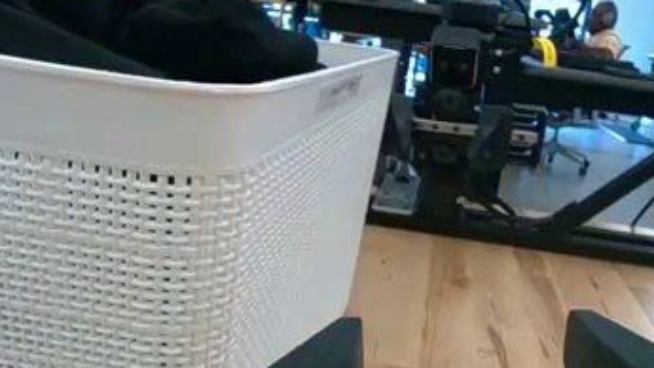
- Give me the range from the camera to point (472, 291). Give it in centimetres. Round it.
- 56 cm.
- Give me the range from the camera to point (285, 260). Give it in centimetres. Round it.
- 27 cm.
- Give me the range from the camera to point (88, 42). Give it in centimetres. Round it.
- 28 cm.
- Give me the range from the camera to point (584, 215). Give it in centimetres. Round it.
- 74 cm.
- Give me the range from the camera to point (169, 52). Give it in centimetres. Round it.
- 33 cm.
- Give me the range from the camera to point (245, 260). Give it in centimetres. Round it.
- 22 cm.
